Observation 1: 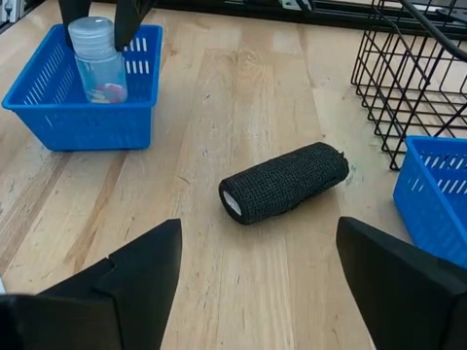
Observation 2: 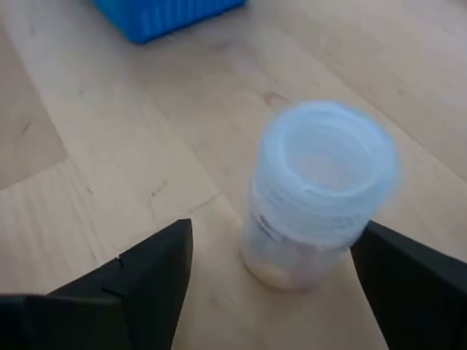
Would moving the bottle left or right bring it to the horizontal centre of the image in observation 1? right
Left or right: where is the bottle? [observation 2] right
